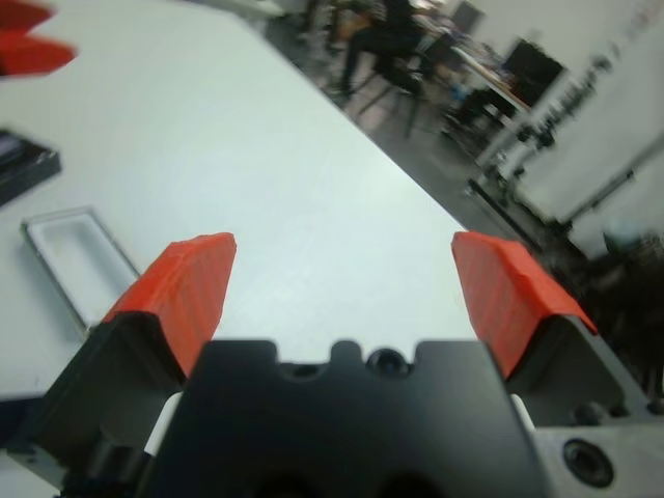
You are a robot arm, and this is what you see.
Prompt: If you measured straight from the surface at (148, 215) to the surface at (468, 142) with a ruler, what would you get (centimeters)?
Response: About 391.9 centimeters, straight-line.

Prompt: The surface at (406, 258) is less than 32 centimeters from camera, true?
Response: no

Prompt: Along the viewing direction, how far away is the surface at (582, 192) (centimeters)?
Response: Around 253.7 centimeters.

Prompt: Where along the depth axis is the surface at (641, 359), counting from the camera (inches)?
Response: It's about 76.3 inches away.

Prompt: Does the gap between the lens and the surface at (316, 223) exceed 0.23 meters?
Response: yes

